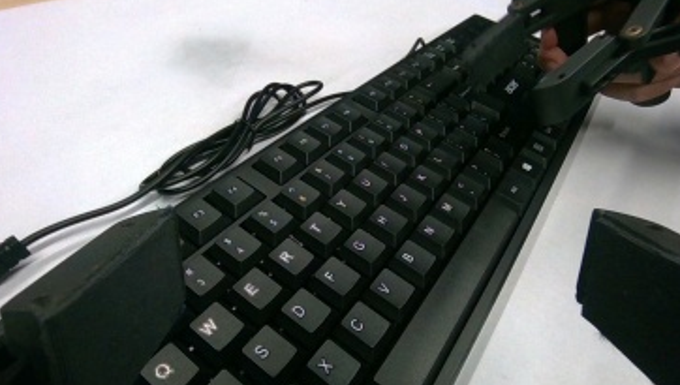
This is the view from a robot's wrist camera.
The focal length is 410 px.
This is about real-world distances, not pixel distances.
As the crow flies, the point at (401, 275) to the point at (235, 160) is eleven centimetres.
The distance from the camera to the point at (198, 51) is thirty-one centimetres.
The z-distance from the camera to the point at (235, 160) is twenty-two centimetres.
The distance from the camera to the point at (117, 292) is seven centimetres.
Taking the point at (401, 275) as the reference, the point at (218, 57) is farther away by fourteen centimetres.
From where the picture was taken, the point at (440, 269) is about seventeen centimetres away.
